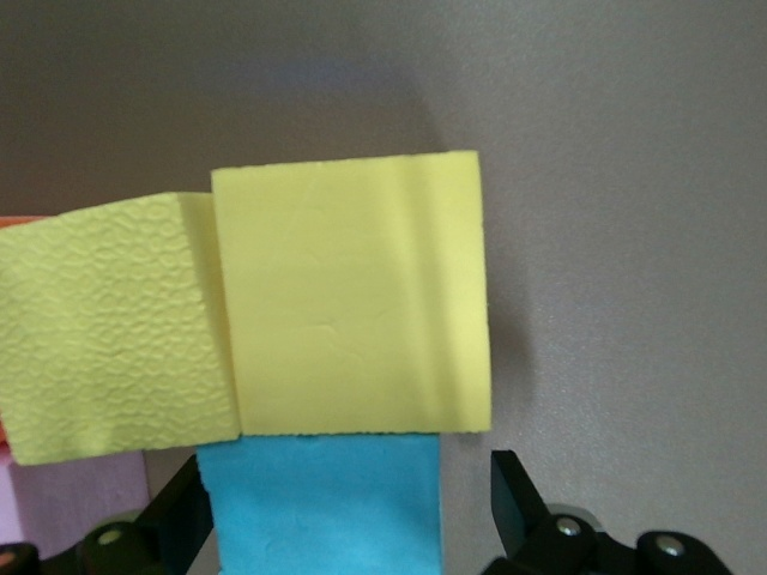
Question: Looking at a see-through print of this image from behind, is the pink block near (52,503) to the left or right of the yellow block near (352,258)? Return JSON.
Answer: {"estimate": "right"}

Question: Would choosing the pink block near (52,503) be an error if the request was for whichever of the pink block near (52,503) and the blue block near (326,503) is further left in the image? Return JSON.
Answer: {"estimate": "no"}

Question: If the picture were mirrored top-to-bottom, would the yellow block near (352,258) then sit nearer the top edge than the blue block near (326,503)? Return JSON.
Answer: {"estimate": "no"}

